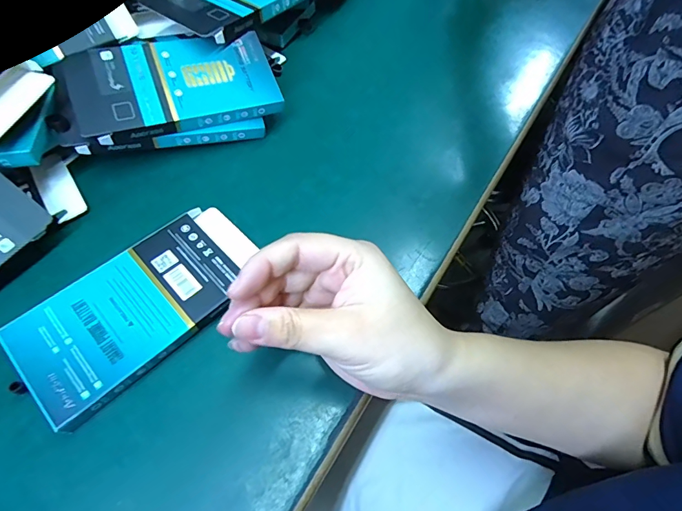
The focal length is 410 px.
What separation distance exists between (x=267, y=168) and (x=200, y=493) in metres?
0.234

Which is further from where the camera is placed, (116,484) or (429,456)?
(429,456)

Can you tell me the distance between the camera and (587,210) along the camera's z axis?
53.2 centimetres

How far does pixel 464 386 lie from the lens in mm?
227

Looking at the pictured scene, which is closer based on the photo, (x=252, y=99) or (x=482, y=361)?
(x=482, y=361)

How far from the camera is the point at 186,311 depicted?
262 millimetres

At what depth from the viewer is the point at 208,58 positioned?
0.342 metres

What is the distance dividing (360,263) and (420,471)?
23.0 centimetres

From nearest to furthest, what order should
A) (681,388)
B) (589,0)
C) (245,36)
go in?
(681,388)
(245,36)
(589,0)

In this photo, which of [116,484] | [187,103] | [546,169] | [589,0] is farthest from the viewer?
[546,169]

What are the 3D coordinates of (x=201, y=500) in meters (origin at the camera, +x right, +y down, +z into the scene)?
(-0.075, 0.133, 0.223)

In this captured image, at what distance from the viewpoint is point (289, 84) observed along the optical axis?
0.391 meters

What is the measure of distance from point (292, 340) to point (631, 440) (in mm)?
246

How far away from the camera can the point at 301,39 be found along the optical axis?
1.418ft

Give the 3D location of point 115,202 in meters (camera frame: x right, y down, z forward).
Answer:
(-0.175, -0.041, 0.319)

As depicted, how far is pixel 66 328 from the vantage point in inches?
9.95

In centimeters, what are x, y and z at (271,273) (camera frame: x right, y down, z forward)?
(-3.5, 0.9, 20.5)

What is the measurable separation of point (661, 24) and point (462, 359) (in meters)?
0.403

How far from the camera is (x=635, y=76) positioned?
1.388 feet

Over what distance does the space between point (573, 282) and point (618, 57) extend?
1.016ft

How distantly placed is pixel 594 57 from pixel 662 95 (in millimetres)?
94

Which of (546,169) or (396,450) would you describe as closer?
(396,450)

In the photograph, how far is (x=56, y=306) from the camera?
0.260 m
